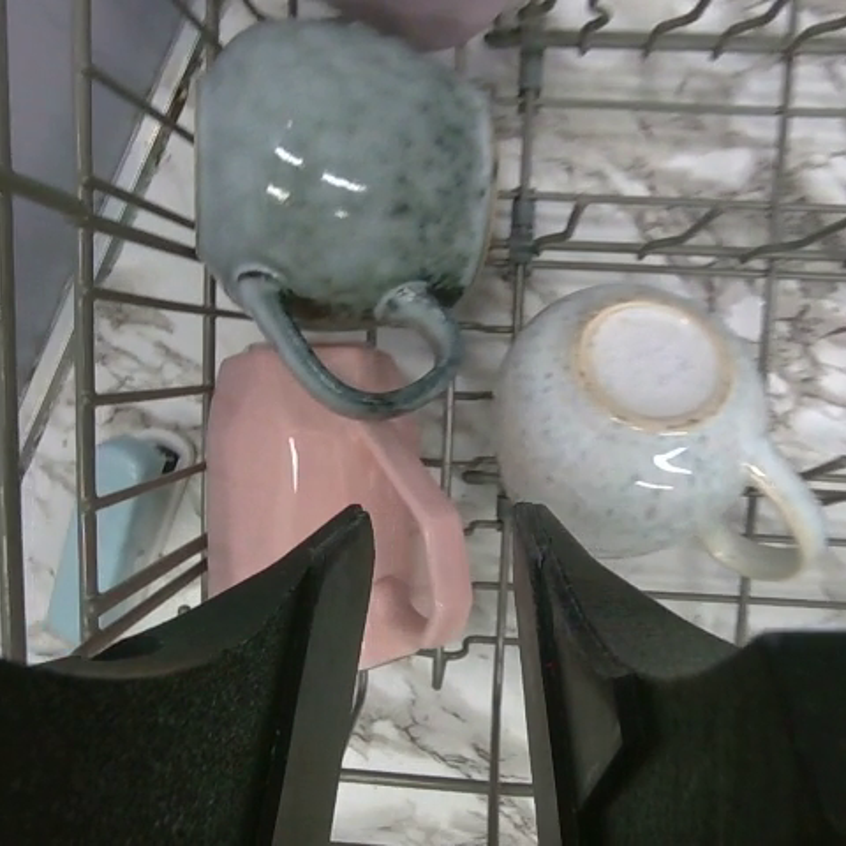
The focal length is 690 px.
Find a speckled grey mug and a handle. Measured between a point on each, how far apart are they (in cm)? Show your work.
Speckled grey mug: pixel (346, 166), depth ≈ 18.8 cm
Handle: pixel (408, 307), depth ≈ 21.5 cm
Difference across the image ≈ 3.7 cm
Depth difference = 21.5 - 18.8 = 2.7 cm
Distance = √(difference across the image² + depth difference²) = √(3.7² + 2.7²) = 4.6 cm
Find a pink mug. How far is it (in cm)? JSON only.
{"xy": [289, 462], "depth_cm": 21.5}
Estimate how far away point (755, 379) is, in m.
0.229
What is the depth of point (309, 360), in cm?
19.6
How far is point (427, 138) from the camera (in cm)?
19.7
